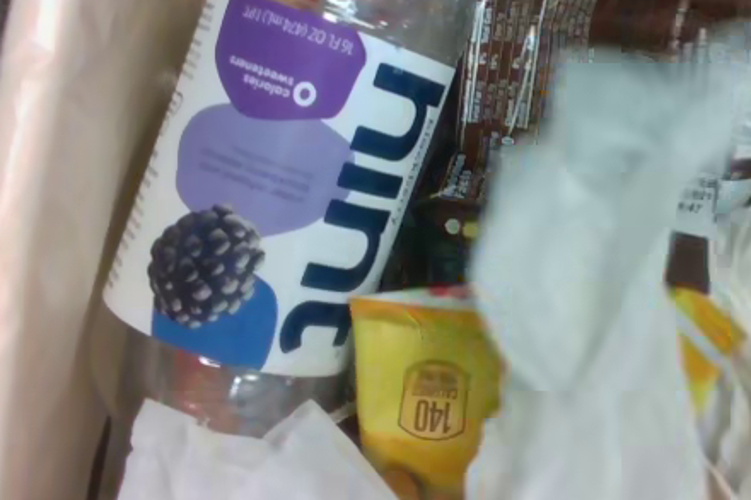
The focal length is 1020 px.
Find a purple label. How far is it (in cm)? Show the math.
Position in the image: (291, 63)
Endpoints: (218, 43), (350, 89)
Span in pixels = sqrt((350 - 218)^2 + (89 - 43)^2) = 140 px
True span ≈ 3.5 cm
Depth = focal length * true span / span in pixels = 1020 * 3.5 / 140 = 25.5 cm
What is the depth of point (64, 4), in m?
0.237
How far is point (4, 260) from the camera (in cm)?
23.0
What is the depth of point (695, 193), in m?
0.280
